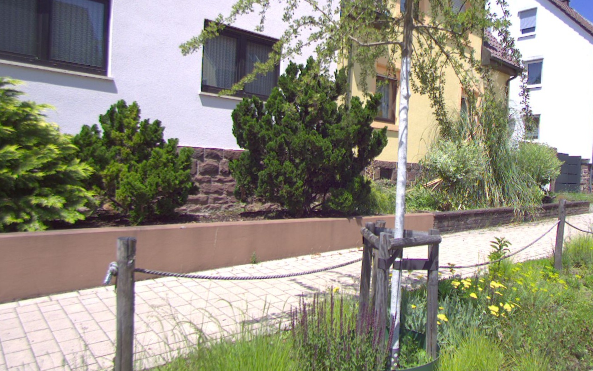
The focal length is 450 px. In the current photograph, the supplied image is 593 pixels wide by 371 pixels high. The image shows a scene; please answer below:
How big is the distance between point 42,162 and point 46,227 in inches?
26.3

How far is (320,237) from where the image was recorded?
21.5 feet

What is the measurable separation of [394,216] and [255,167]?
248 centimetres

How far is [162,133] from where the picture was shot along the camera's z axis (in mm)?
6771

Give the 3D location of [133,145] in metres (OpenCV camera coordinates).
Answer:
(-2.08, -0.50, 5.98)

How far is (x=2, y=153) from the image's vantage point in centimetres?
473

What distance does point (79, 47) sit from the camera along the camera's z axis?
759 cm

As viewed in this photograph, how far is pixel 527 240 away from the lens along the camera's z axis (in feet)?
26.2

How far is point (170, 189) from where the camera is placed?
5.95 metres

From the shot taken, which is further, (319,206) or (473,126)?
(473,126)

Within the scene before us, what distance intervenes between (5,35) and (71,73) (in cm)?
96

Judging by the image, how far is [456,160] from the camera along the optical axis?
31.4ft

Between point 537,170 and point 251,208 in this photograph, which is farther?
point 537,170

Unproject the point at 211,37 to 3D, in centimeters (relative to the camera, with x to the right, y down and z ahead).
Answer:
(-56, -95, 301)

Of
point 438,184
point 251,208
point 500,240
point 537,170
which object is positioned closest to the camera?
point 500,240

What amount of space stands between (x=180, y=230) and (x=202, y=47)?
8.98 feet

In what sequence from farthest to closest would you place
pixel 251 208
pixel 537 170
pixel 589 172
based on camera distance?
pixel 589 172 > pixel 537 170 > pixel 251 208

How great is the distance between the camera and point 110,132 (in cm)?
604

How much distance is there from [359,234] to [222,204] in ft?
9.97

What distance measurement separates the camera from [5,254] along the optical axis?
4.36 m

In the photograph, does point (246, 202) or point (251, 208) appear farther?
point (251, 208)

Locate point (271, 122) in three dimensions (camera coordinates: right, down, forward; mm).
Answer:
(-373, -930, 6855)

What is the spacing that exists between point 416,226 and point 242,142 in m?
3.35
